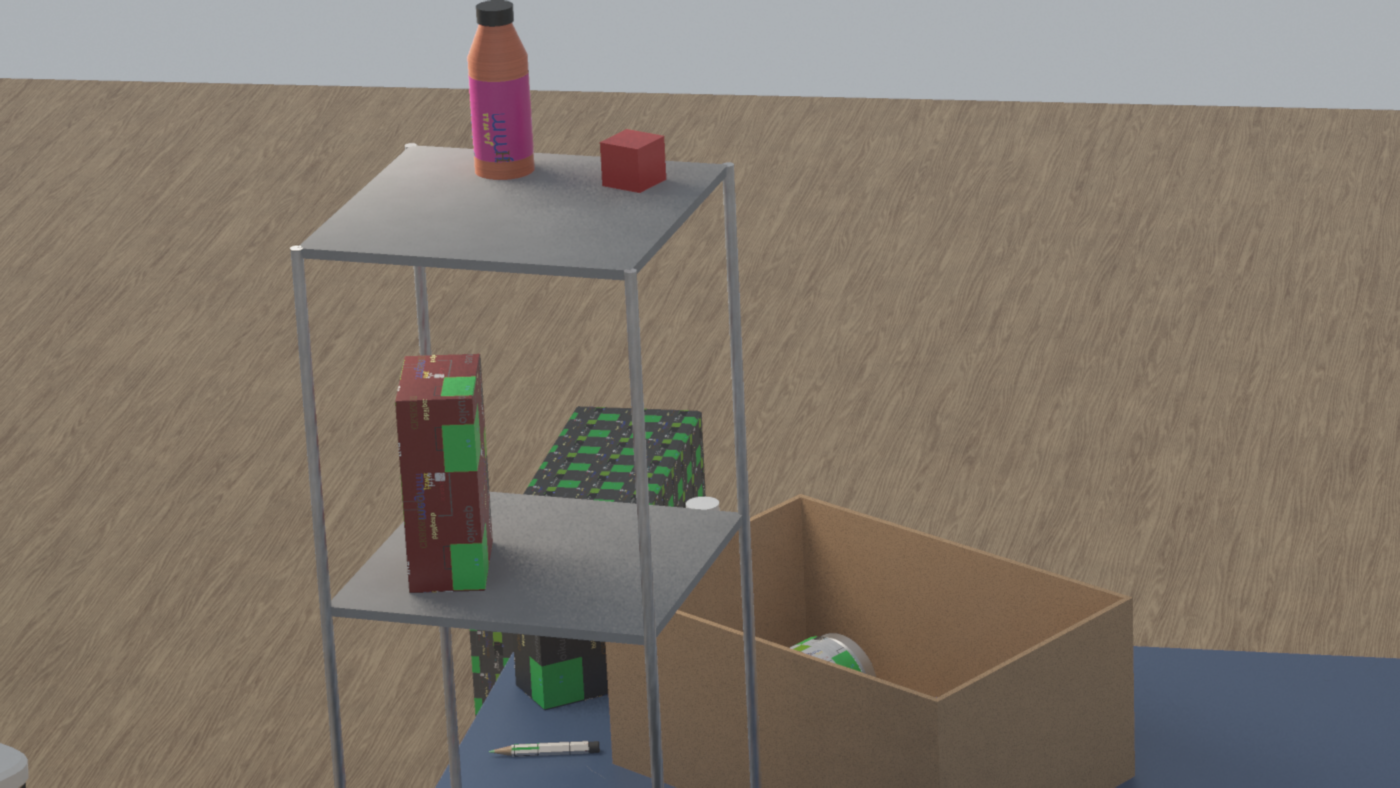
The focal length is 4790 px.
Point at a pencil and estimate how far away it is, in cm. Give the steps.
Position in the image: (549, 749)
Edge pixels: (489, 751), (599, 747)
Size in pixels = √((599 − 489)² + (751 − 747)²) = 110 px
Physical size ≈ 9.8 cm
Depth = focal length × physical size / size in pixels = 4790 × 9.8 / 110 = 426.7 cm
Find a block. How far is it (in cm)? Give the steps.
Position in the image: (633, 160)
Edge pixels: (601, 162), (665, 159)
Size in pixels = √((665 − 601)² + (162 − 159)²) = 64 px
Physical size ≈ 5.1 cm
Depth = focal length × physical size / size in pixels = 4790 × 5.1 / 64 = 381.7 cm
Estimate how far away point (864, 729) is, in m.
3.996
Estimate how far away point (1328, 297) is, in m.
7.790
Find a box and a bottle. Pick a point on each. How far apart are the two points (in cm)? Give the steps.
Box: pixel (444, 473), depth ≈ 378.8 cm
Bottle: pixel (500, 95), depth ≈ 380.0 cm
Offset in the image plane ≈ 30.3 cm
Depth offset = 380.0 − 378.8 = 1.2 cm
Total distance = √(offset in the image plane² + depth offset²) = √(30.3² + 1.2²) = 30.3 cm
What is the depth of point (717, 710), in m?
4.115
